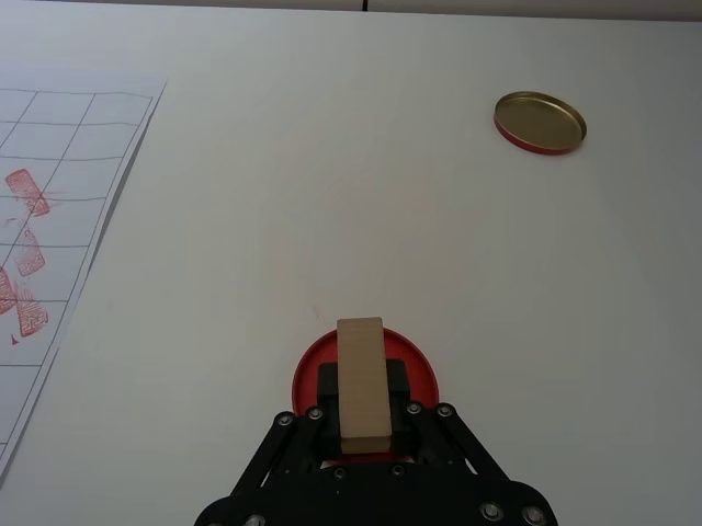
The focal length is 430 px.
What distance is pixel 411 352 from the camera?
0.665 ft

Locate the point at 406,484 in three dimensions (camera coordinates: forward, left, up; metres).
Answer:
(0.110, -0.015, -0.057)

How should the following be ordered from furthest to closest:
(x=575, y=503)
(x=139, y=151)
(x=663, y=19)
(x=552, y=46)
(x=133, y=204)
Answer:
1. (x=663, y=19)
2. (x=552, y=46)
3. (x=139, y=151)
4. (x=133, y=204)
5. (x=575, y=503)

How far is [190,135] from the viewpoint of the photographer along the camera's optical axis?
0.284 meters

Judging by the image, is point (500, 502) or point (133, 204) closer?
point (500, 502)

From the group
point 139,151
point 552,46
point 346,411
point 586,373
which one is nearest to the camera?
point 346,411

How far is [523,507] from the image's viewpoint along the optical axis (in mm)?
103

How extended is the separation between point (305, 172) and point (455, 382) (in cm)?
15.6

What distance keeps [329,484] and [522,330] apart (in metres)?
0.149

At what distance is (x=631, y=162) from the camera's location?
30.4 cm

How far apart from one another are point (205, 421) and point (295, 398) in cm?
4.1

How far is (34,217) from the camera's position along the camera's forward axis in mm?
238

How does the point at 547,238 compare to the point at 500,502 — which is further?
the point at 547,238

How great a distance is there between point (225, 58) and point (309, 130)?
0.337ft

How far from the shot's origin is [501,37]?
0.380 m

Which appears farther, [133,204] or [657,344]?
[133,204]

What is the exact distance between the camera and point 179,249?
0.773 feet

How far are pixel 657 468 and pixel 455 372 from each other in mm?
95

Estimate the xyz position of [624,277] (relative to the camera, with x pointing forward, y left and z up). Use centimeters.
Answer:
(24.7, -15.8, -0.8)

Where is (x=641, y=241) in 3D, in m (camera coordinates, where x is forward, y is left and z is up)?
(0.263, -0.179, 0.013)

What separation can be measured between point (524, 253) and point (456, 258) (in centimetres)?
4.2

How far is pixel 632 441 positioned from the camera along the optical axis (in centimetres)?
19.5

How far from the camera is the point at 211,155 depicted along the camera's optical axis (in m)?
0.276
